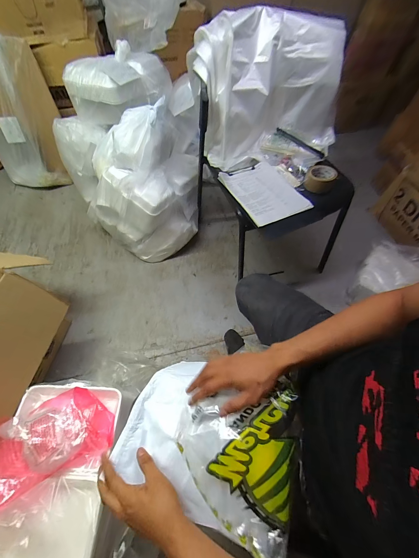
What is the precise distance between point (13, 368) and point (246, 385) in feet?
2.217

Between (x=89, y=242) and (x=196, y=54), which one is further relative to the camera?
(x=89, y=242)

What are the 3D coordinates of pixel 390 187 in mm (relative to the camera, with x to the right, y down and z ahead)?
(973, -494, 1275)

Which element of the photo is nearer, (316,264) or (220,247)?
(316,264)

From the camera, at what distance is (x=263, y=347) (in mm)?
492

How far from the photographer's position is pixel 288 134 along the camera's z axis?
94.8 centimetres

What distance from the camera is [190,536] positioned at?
0.309 m

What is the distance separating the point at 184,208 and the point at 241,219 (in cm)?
41.9

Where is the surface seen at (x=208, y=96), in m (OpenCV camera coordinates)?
(-0.005, -0.611, 0.793)

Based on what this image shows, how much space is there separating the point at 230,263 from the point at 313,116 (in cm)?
71.5

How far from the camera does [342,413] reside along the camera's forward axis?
307mm

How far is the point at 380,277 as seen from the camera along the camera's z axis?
3.464ft

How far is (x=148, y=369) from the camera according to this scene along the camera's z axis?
933 millimetres

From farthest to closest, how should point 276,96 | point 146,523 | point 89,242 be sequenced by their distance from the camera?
point 89,242 → point 276,96 → point 146,523

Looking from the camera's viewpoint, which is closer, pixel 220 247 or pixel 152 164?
pixel 152 164

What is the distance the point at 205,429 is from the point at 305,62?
3.870 feet

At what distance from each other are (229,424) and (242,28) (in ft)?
3.654

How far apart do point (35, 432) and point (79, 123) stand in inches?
51.59

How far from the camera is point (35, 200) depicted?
1577 millimetres

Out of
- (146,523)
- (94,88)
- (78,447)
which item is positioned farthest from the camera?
(94,88)

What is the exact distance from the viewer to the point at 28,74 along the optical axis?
1211 mm

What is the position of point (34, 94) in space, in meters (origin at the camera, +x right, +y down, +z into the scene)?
(-0.936, -0.988, 1.267)

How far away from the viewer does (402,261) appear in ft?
3.418
